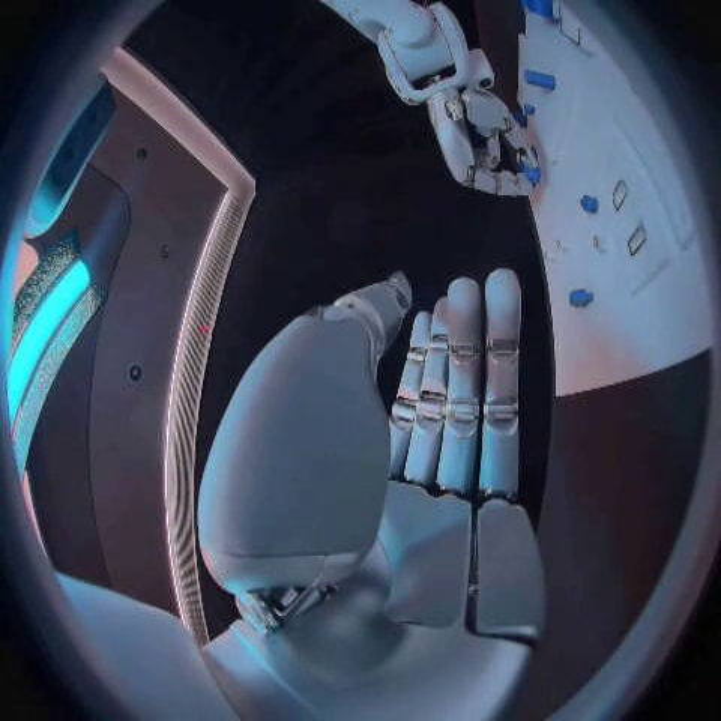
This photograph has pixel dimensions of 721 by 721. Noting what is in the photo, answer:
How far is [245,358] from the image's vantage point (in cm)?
86.6
